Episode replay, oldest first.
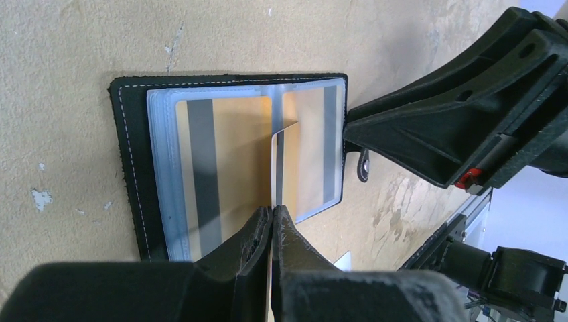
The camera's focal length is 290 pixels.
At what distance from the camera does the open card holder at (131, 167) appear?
124mm
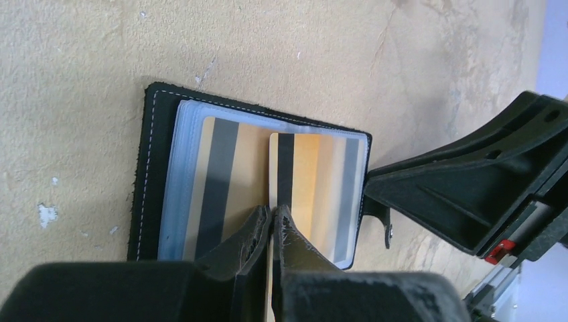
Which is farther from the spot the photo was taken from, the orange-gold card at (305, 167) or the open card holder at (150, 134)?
The orange-gold card
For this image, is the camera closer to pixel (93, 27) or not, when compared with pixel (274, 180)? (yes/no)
Yes
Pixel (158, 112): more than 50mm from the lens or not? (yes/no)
Yes
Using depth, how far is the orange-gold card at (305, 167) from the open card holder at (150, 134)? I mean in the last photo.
82mm
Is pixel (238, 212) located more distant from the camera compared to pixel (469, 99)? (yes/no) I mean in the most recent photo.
No
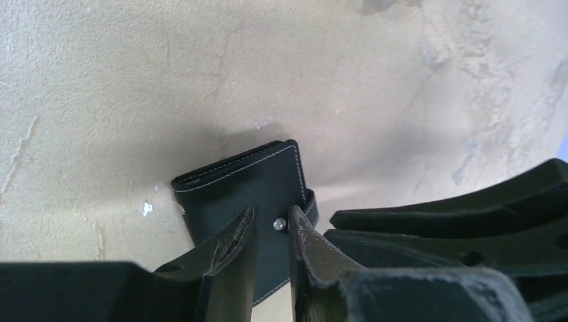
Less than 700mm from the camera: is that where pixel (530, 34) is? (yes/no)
Yes
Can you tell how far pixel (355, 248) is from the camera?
161mm
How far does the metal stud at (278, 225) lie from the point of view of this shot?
187mm
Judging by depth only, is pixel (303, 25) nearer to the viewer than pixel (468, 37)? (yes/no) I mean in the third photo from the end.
Yes
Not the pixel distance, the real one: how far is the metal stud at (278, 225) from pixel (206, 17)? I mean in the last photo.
126mm
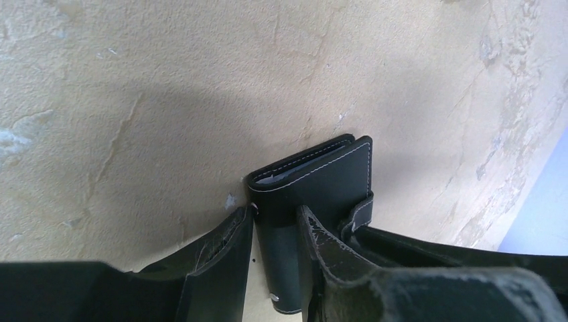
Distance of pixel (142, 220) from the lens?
121mm
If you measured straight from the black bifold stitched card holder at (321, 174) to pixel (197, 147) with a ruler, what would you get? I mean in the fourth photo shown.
65mm
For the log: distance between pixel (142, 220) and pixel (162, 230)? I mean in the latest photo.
10mm
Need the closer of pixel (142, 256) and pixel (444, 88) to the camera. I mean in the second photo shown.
Pixel (142, 256)
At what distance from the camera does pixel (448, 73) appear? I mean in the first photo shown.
182mm
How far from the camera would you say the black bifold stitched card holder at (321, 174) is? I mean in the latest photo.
152mm
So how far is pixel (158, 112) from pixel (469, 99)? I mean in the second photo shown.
343mm
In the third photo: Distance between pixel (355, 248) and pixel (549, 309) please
81mm
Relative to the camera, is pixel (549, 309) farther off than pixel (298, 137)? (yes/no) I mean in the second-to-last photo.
No
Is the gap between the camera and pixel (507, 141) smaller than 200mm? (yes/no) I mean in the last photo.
No
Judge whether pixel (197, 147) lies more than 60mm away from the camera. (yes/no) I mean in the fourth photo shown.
Yes
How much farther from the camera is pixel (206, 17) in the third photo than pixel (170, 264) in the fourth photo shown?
67mm
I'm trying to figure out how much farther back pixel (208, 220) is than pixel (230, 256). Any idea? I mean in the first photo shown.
71mm
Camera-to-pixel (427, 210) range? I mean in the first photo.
405mm
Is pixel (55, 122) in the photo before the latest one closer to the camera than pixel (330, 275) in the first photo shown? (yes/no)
No
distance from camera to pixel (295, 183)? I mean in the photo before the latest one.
185mm
